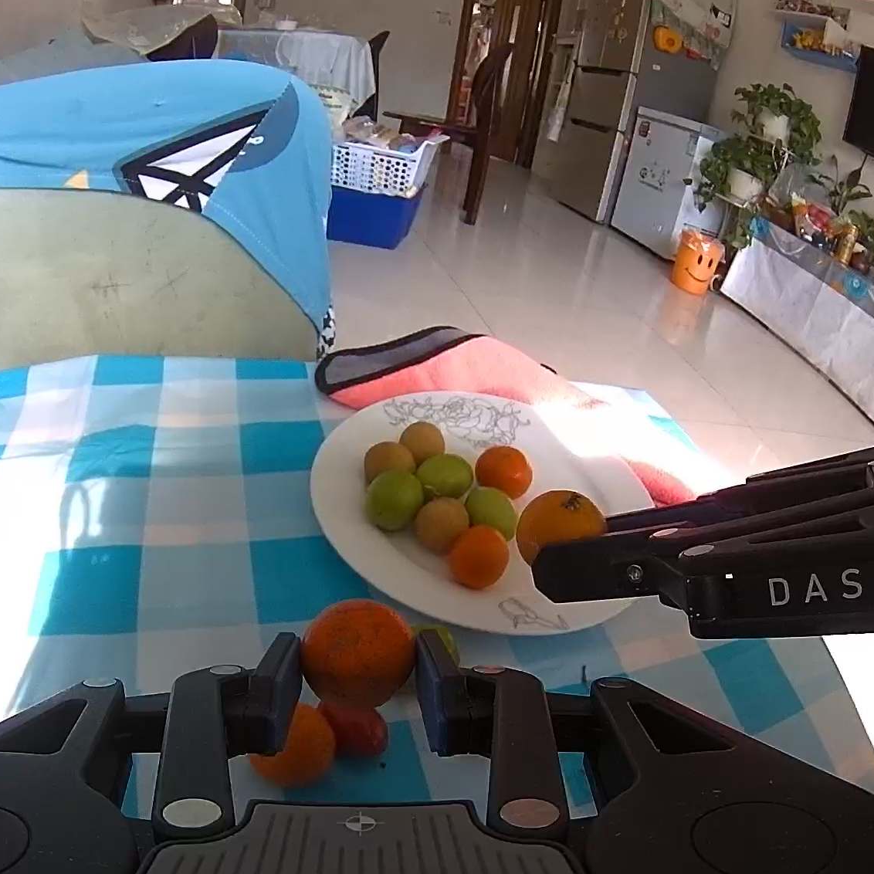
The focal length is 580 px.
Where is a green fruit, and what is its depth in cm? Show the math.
Pixel: (393, 497)
Endpoints: (377, 525), (409, 472)
Span in pixels = √((409 - 377)² + (525 - 472)²) = 62 px
Real span ≈ 3.2 cm
Depth = focal length × real span / span in pixels = 580 × 3.2 / 62 = 29.9 cm
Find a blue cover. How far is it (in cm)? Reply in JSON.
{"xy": [230, 141], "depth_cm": 33.4}
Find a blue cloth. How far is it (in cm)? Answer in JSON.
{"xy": [97, 514], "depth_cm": 30.0}
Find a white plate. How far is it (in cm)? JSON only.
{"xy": [393, 564], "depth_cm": 28.1}
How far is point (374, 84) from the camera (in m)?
2.02
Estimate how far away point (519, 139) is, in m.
3.71
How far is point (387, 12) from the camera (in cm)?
321.1
